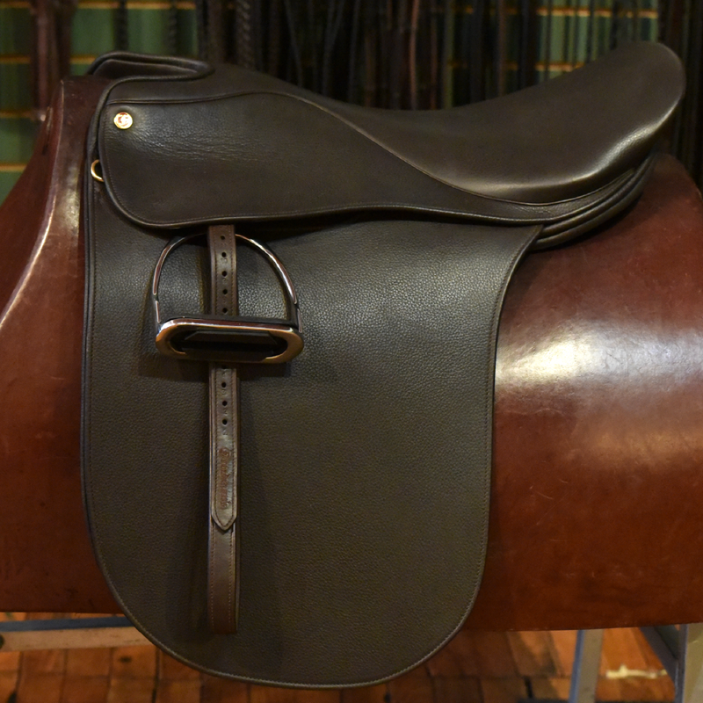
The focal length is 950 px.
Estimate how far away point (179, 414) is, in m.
0.768
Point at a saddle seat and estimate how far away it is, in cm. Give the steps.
Position in the image: (378, 148)
Edge pixels: (101, 148), (655, 143)
Span in the image = sqrt((655 - 101)^2 + (148 - 143)^2) = 554 px
Actual span ≈ 49.0 cm
Distance = focal length * actual span / span in the image = 950 * 49.0 / 554 = 84.0 cm
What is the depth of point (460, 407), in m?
0.785
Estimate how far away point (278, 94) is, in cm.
85.0
